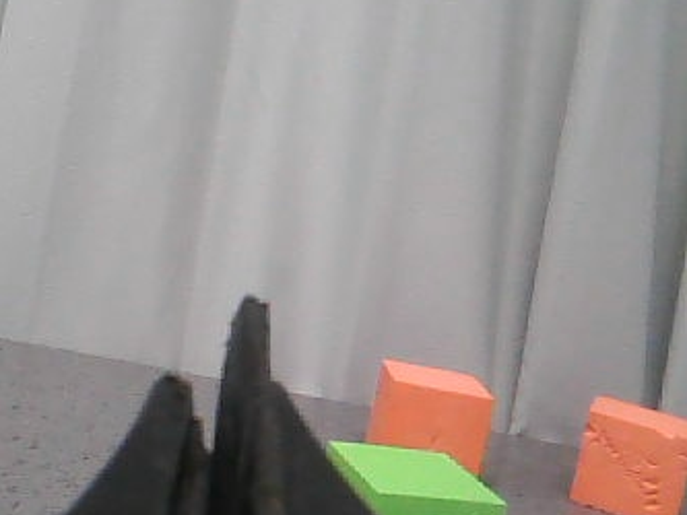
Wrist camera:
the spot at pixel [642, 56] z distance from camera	773 mm
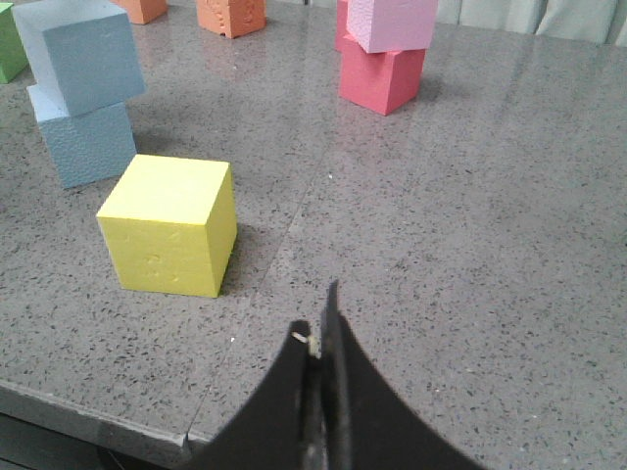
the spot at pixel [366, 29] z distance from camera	430 mm
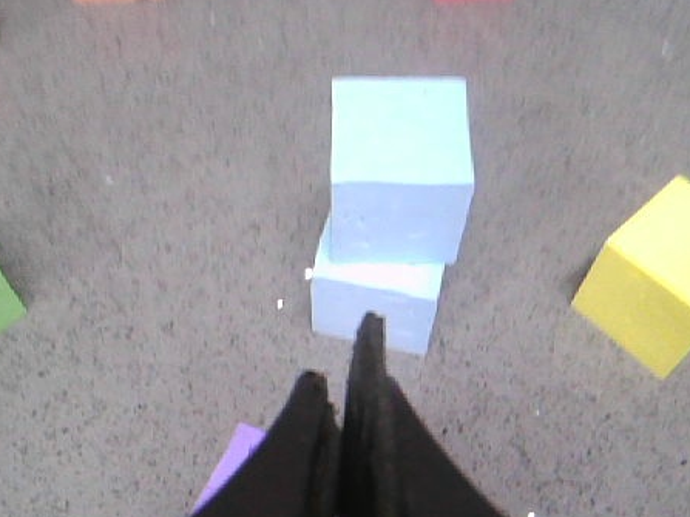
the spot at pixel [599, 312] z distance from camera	395 mm
